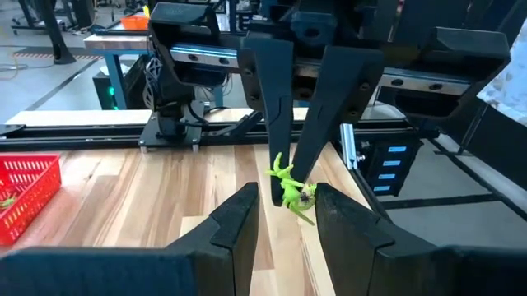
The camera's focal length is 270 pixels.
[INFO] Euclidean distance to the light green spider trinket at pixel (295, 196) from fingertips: 0.9 cm
